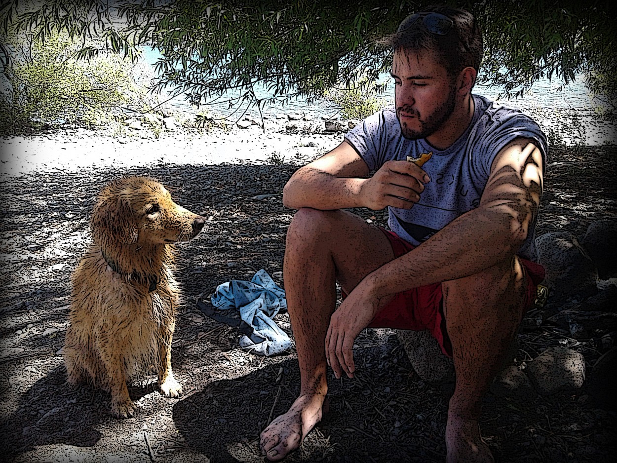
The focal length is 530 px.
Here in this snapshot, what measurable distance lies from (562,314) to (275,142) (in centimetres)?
520

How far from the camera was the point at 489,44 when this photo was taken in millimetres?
4113

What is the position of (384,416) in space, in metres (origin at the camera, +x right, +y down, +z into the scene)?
(0.34, 0.83, 2.40)

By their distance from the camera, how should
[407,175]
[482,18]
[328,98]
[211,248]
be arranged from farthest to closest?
[328,98]
[211,248]
[482,18]
[407,175]

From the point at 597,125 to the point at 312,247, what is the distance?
7.19 metres

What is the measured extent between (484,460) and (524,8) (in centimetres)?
258

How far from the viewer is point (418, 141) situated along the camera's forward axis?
90.9 inches

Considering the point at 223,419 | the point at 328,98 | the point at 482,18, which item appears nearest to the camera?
the point at 223,419

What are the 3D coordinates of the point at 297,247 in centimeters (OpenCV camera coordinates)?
(-4, 6, 211)

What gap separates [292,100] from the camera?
816cm

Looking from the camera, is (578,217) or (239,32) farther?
(578,217)

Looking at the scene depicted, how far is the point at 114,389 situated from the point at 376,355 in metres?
1.32

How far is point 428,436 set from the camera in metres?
2.28

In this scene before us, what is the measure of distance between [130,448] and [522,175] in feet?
6.30

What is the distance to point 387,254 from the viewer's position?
221 centimetres

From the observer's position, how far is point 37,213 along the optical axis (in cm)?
518

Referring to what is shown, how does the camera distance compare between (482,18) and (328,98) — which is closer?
(482,18)

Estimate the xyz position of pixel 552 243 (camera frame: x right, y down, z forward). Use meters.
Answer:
(1.50, 0.07, 3.28)

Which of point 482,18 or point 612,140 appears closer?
point 482,18

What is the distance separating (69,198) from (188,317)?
3032mm

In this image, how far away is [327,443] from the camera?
7.35 feet

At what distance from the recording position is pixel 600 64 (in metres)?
5.09

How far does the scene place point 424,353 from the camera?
8.35 feet
